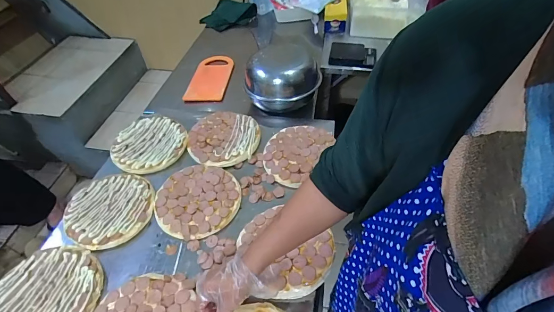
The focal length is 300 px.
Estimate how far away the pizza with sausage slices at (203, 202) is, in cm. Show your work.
Endpoints: (154, 202), (241, 202)
True size: about 20.6 cm
Size in pixels = 241 - 154 = 87 px
Distance = focal length * true size / size in pixels = 300 * 20.6 / 87 = 71.0 cm
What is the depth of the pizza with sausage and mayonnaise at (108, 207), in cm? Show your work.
Endpoints: (64, 211), (153, 211)
True size: about 20.9 cm
Size in pixels = 153 - 64 = 89 px
Distance = focal length * true size / size in pixels = 300 * 20.9 / 89 = 70.4 cm
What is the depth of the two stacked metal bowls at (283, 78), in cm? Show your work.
Endpoints: (244, 78), (322, 78)
True size: about 26.2 cm
Size in pixels = 322 - 244 = 78 px
Distance = focal length * true size / size in pixels = 300 * 26.2 / 78 = 100.8 cm
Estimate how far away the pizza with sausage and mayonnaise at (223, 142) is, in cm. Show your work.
Endpoints: (187, 139), (260, 139)
True size: about 20.5 cm
Size in pixels = 260 - 187 = 73 px
Distance = focal length * true size / size in pixels = 300 * 20.5 / 73 = 84.2 cm
